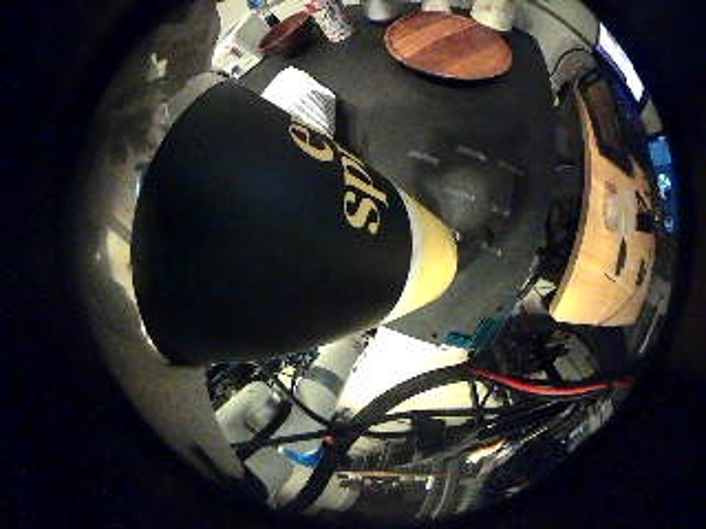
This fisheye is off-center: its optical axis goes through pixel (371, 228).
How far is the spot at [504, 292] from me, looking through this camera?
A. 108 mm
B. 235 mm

B. 235 mm

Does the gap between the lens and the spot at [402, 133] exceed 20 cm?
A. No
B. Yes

B. Yes

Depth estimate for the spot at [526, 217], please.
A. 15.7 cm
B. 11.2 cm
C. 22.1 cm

C. 22.1 cm

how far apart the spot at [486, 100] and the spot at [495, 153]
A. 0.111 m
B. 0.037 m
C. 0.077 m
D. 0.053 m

A. 0.111 m

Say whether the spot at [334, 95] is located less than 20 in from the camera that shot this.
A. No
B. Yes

B. Yes

